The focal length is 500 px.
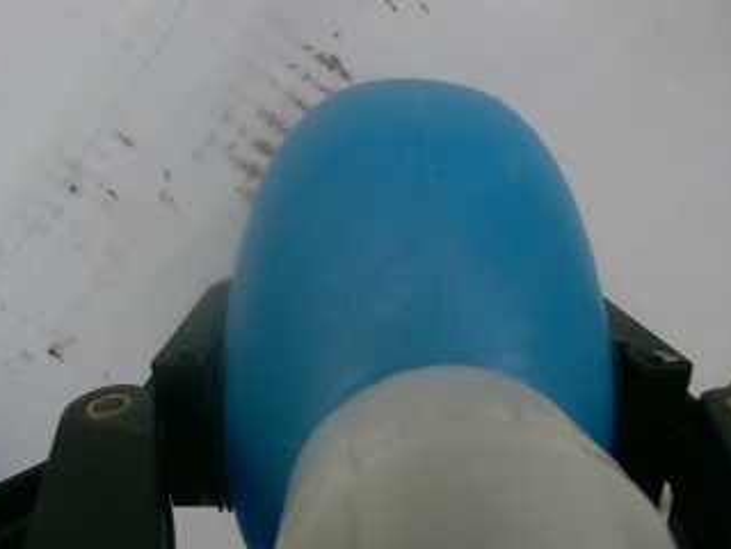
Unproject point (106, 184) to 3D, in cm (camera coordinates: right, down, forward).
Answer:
(-11.4, -4.0, 21.3)

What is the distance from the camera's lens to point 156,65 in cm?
20.6

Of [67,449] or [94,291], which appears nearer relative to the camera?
[67,449]

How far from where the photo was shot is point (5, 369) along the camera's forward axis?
0.23 meters

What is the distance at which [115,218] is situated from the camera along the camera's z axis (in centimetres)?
21.6

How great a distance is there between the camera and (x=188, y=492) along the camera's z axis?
7.8 centimetres

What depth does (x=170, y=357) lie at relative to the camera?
7.6cm

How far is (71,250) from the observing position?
217 mm

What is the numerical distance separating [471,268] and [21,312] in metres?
0.23

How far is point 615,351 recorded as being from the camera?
0.284 feet

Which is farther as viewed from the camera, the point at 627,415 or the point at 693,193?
the point at 693,193

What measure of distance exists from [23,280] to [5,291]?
0.01 meters

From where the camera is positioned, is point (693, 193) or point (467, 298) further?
point (693, 193)

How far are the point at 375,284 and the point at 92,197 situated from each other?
189 millimetres

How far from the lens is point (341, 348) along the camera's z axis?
0.235ft

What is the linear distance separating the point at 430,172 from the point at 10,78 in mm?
214

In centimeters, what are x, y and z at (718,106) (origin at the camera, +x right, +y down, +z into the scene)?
(15.5, -7.4, 22.2)
